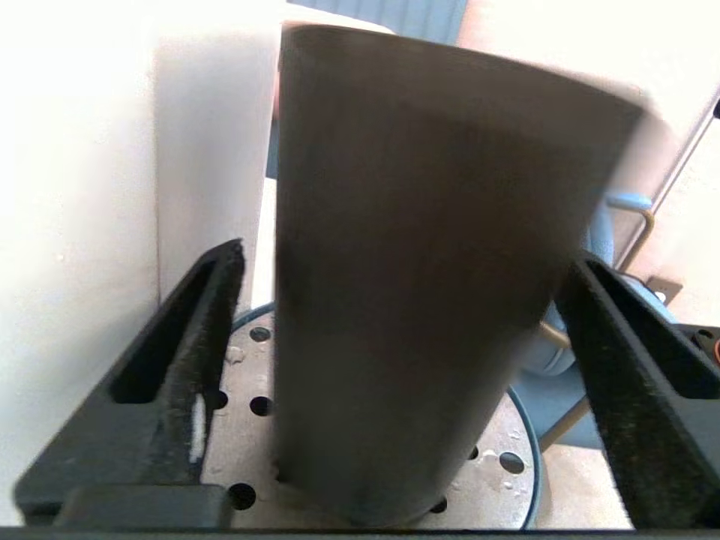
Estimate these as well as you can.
[request] Nearer to camera: point x=643, y=211, or the perforated drip tray at x=508, y=479?
[reply] Looking at point x=643, y=211 and the perforated drip tray at x=508, y=479, the camera sits closer to the perforated drip tray at x=508, y=479.
[request] How far is point x=644, y=68 from me, looking through this camera? Roughly is fine.
[reply] Relative to the camera, point x=644, y=68 sits at a depth of 0.97 m.
[request] How far away does point x=667, y=250 sit from the point where this was shot? Roughly is fine.
[reply] The range from the camera to point x=667, y=250 is 1.18 m.
[request] I want to know how far point x=578, y=494 is from the camera. Roughly is fine.
[reply] Point x=578, y=494 is at a depth of 1.15 m.
[request] What margin of depth does point x=679, y=268 have over point x=589, y=28? Roughly is fine.
[reply] Point x=679, y=268 is more remote from the camera than point x=589, y=28 by 0.25 m.
[request] Would you say point x=522, y=508 sits under 0.2 m away from the camera?
[reply] yes
